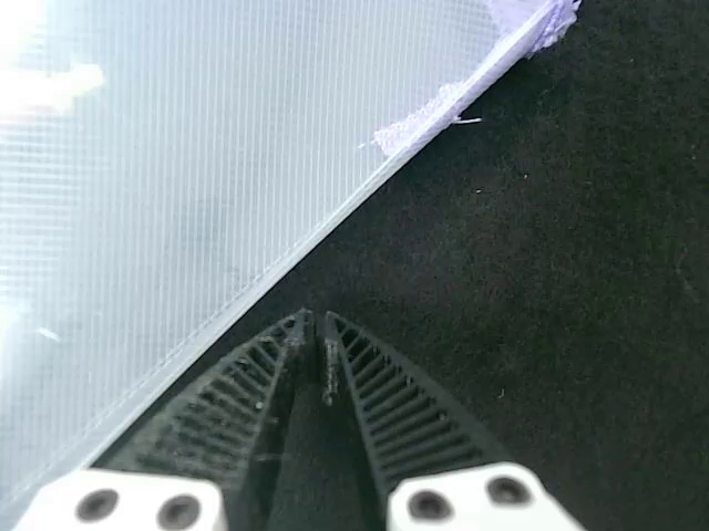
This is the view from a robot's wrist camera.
The range from the camera to the surface at <555, 239> is 164 mm.
The range from the camera to the surface at <575, 331> is 162 mm.
The range from the camera to the surface at <650, 55> is 172 mm.
The range from the camera to the surface at <576, 271> is 163 mm.
The range from the camera to the surface at <356, 303> is 157 mm.
The range from the camera to the surface at <639, 467> is 161 mm.
distance from the surface at <576, 271> to the surface at <356, 303> is roughly 73 mm
The estimated depth of the surface at <700, 425> from the camera is 164 mm.
